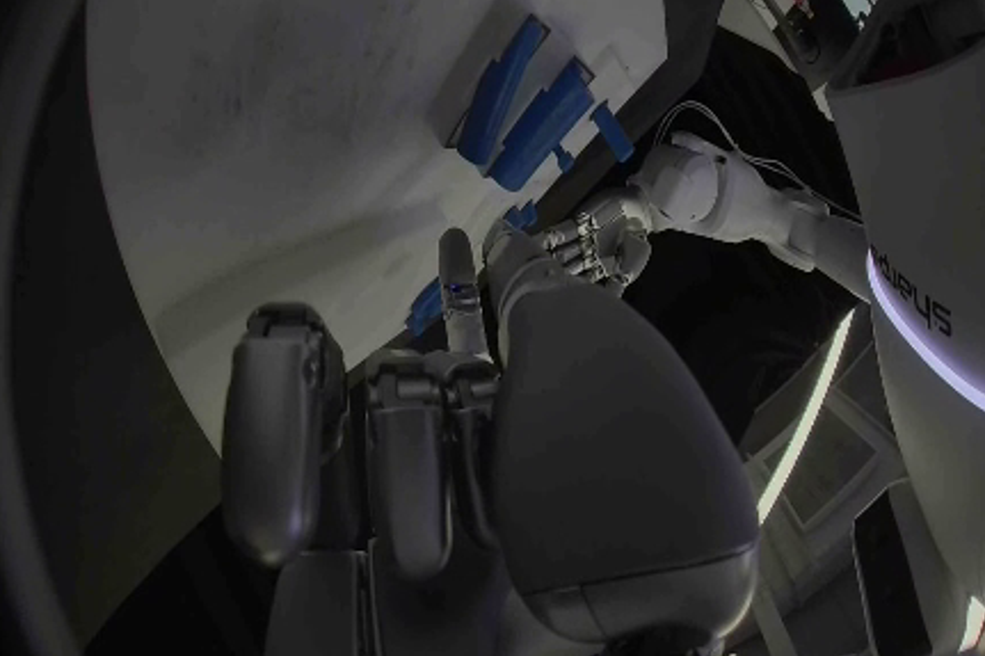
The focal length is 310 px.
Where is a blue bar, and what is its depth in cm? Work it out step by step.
Pixel: (499, 81)
Edge pixels: (467, 159), (531, 17)
Size in pixels = sqrt((531 - 467)^2 + (159 - 17)^2) = 156 px
Actual size ≈ 5.1 cm
Depth = focal length * actual size / size in pixels = 310 * 5.1 / 156 = 10.1 cm
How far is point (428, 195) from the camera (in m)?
0.163
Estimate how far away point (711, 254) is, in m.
1.005
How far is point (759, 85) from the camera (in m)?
0.934
